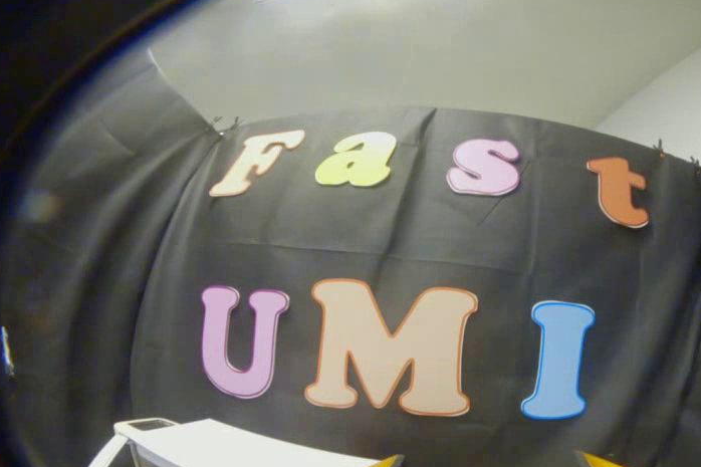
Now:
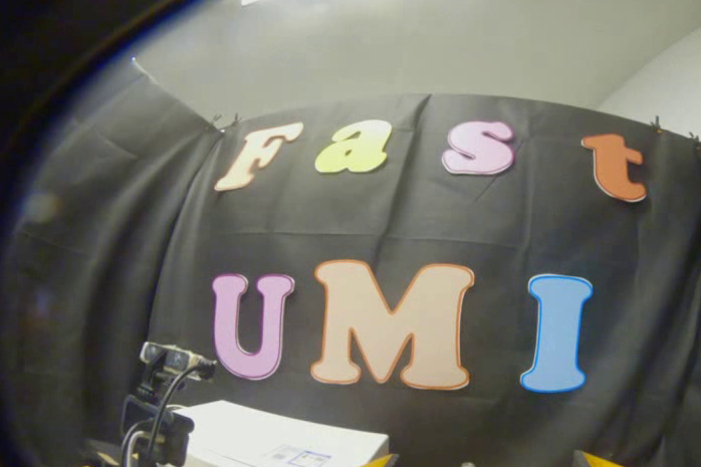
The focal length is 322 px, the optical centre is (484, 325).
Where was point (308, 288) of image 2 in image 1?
[304, 306]
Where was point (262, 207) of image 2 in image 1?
[258, 217]
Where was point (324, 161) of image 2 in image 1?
[325, 172]
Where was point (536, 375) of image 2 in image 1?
[537, 402]
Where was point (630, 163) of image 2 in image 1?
[633, 187]
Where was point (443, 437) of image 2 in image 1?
[442, 463]
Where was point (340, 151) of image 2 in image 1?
[342, 162]
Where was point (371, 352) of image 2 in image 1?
[368, 376]
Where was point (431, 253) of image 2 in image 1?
[434, 275]
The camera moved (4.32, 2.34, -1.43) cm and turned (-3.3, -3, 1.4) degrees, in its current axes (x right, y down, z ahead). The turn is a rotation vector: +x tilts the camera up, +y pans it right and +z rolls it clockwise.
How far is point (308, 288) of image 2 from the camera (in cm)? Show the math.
Match in image 1: (304, 306)
Lens distortion: too large to triangulate
Depth by eye ~ 68.5 cm
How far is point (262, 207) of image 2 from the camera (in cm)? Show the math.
Match in image 1: (258, 217)
Lens distortion: too large to triangulate
Depth by eye ~ 68.0 cm
